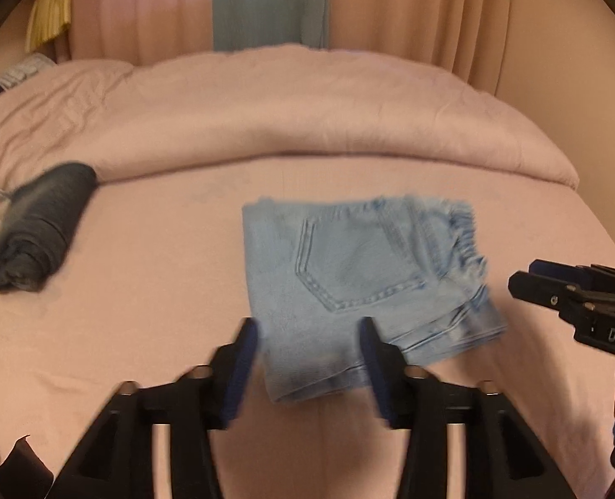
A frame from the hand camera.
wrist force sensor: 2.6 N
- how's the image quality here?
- the light is warm and soft, and the picture is a bit blurry, especially around the gripper.
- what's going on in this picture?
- a folded piece of light blue denim lies on a pinkish bed in front of a black gripper, with a dark rolled-up cloth off to the left and another dark mechanical part at the right edge.
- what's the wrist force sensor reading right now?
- it's reading 2.6 N.
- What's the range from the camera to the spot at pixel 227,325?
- Approximately 0.178 metres.
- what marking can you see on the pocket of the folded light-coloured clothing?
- lines of stitching around its edge
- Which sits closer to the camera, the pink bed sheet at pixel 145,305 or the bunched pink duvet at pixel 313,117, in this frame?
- The pink bed sheet.
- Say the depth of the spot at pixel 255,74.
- Approximately 0.462 metres.
